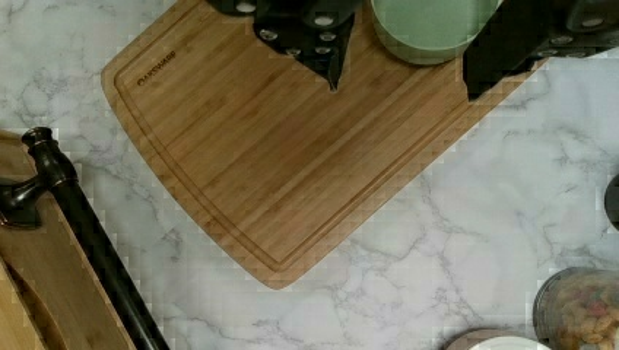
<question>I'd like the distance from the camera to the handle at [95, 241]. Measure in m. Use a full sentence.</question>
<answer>From where the picture was taken, the handle at [95, 241] is about 0.371 metres away.</answer>
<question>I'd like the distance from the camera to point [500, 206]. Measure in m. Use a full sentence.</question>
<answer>From where the picture was taken, point [500, 206] is about 0.439 metres away.</answer>
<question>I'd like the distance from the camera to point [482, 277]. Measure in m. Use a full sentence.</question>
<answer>From where the picture was taken, point [482, 277] is about 0.432 metres away.</answer>
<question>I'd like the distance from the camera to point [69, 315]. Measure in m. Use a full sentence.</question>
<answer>From where the picture was taken, point [69, 315] is about 0.373 metres away.</answer>
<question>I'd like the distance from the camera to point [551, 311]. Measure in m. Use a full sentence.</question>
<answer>From where the picture was taken, point [551, 311] is about 0.385 metres away.</answer>
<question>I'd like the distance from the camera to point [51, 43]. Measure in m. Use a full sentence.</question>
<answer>From where the picture was taken, point [51, 43] is about 0.496 metres away.</answer>
